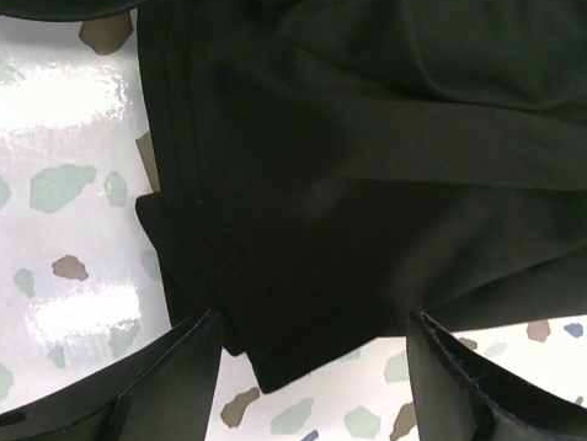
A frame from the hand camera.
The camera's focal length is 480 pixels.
The real-world distance between the spot at [286, 264] and the spot at [570, 51] is approximately twelve centimetres.
The Euclidean distance from the spot at [74, 90] to the spot at [571, 12] measures sixteen centimetres.
The spot at [570, 51] has a depth from the camera of sixteen centimetres.
The vector from the spot at [252, 4] to the spot at [513, 230] has a length of twelve centimetres.
